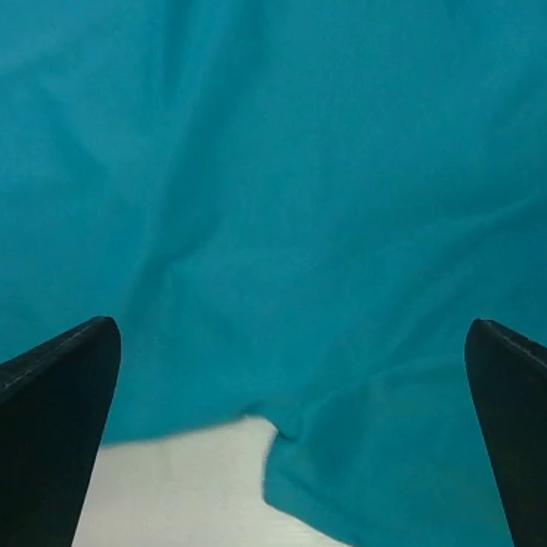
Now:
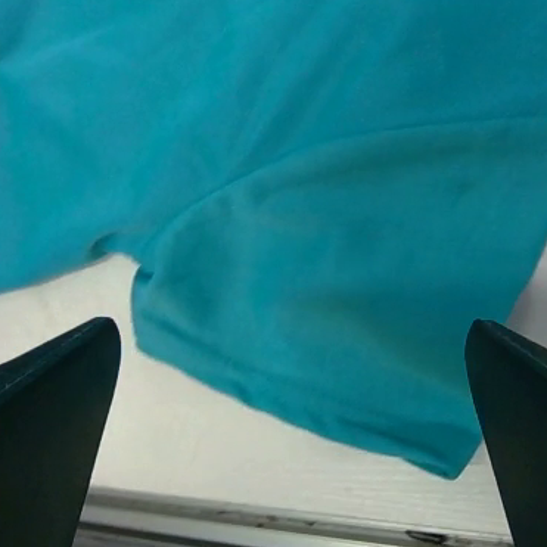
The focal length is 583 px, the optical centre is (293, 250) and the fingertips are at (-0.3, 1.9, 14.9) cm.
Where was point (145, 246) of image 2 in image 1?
[290, 415]
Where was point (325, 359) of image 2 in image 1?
[433, 516]
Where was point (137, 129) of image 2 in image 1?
[293, 327]
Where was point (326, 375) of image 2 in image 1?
[432, 528]
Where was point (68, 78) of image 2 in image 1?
[233, 283]
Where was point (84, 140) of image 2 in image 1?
[241, 330]
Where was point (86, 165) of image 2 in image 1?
[239, 348]
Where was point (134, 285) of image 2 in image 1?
[274, 445]
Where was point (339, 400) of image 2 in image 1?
out of view
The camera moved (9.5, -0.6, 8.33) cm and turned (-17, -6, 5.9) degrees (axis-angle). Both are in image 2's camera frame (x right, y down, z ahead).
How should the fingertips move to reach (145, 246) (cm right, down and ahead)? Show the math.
Match in image 1: (290, 415)
Lens distortion: small
With the camera's turn undone = (290, 415) rotated by (17, 6, -5.9) degrees = (358, 235)
Shift in x = 358 - 145 = 213 px
Pixels from centre = 358 - 293 = 65 px
Depth = (focal length * move right - pixels from centre * move ahead) / shift = (583 * 9.5 - 65 * 8.33) / 213 = (5538.5 - 541.45) / 213 = 4997.05 / 213 = 23.5 cm
Right of the camera = (x - centre x) * depth / focal length = (145 - 293) * 23.5 / 583 = -6.0 cm
Down from the camera = (y - centre y) * depth / focal length = (246 - 250) * 23.5 / 583 = -0.2 cm
From the fingertips = (right, down, depth) - fingertips = (-6.0, -0.2, 23.5) - (-0.3, 1.9, 14.9) = (-5.7, -2.1, 8.6) cm
If I closed now, would that point be between the fingertips? no
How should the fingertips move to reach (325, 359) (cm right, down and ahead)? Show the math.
Match in image 1: (433, 516)
Lens distortion: small
With the camera's turn undone = (433, 516) rotated by (17, 6, -5.9) degrees = (502, 315)
Shift in x = 502 - 325 = 177 px
Pixels from centre = 502 - 293 = 209 px
Depth = (focal length * move right - pixels from centre * move ahead) / shift = (583 * 9.5 - 209 * 8.33) / 177 = (5538.5 - 1740.97) / 177 = 3797.53 / 177 = 21.5 cm
Right of the camera = (x - centre x) * depth / focal length = (325 - 293) * 21.5 / 583 = 1.2 cm
Down from the camera = (y - centre y) * depth / focal length = (359 - 250) * 21.5 / 583 = 4.0 cm
From the fingertips = (right, down, depth) - fingertips = (1.2, 4.0, 21.5) - (-0.3, 1.9, 14.9) = (1.5, 2.1, 6.6) cm
If I closed now, would that point be between the fingertips? no
